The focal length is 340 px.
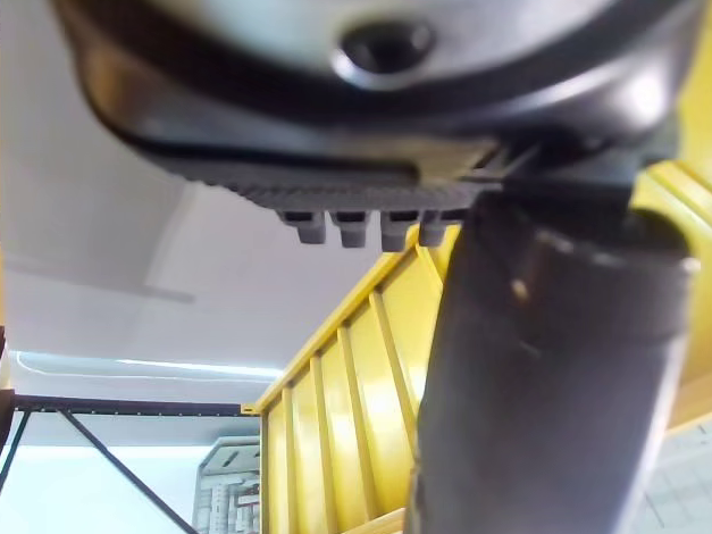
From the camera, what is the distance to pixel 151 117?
1.99 inches

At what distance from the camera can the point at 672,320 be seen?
0.133ft

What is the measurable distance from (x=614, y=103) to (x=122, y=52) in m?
0.063

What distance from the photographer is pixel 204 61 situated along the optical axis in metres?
0.045

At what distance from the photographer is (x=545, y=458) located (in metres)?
0.050

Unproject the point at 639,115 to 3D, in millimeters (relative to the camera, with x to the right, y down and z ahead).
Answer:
(38, -20, 45)

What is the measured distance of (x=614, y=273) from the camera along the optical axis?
0.041 metres

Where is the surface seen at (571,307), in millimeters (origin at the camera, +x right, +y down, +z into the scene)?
(29, 5, 44)

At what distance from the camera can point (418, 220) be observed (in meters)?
0.094

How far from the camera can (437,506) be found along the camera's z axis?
0.068 metres

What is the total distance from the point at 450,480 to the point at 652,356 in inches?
1.66

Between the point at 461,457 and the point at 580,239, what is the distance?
43 mm

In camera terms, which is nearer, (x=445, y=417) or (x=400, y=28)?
(x=400, y=28)

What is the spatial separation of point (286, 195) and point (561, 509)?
0.242 feet

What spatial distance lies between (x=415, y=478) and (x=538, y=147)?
7.5cm

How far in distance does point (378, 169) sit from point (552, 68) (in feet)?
0.085

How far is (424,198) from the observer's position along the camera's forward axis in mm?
67

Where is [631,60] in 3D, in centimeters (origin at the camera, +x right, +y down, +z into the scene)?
(3.4, -2.5, 4.1)

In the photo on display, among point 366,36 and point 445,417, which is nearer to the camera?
point 366,36

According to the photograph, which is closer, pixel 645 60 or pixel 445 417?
pixel 645 60

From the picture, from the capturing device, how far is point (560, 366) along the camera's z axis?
1.82 inches
